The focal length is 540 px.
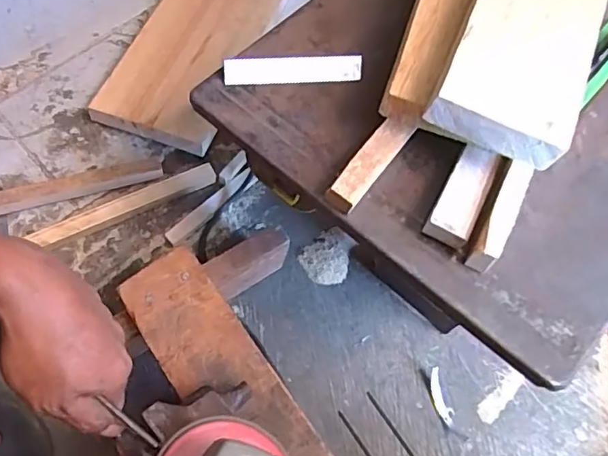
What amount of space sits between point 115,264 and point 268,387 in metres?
0.25

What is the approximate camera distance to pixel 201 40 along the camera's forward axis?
2.332 ft

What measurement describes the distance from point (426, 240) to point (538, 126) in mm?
100

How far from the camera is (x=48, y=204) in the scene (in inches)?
23.63

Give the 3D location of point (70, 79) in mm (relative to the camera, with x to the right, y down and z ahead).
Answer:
(-320, -203, 688)

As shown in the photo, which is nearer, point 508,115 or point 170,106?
point 508,115

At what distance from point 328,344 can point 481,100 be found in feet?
1.06

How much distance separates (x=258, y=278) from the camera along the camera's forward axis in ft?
1.99

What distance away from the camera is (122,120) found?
646 mm

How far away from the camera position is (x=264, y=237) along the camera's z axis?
54.8 cm

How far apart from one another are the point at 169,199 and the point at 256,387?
281 mm

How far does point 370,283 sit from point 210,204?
0.684ft

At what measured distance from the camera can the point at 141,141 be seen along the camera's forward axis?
665 mm

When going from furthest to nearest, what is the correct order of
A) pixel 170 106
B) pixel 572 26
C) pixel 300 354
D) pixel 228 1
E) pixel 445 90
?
1. pixel 228 1
2. pixel 170 106
3. pixel 300 354
4. pixel 572 26
5. pixel 445 90

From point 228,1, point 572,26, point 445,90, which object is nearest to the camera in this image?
point 445,90

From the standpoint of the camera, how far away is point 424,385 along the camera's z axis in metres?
0.60

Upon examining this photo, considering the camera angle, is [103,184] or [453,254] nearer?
[453,254]

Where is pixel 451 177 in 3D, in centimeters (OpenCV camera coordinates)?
(10.0, -3.6, 40.1)

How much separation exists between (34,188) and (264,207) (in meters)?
0.28

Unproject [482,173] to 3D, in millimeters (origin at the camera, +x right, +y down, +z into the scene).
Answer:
(121, -39, 404)

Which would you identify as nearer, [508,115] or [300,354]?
[508,115]

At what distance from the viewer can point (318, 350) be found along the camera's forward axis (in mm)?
598

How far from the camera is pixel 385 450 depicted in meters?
0.56
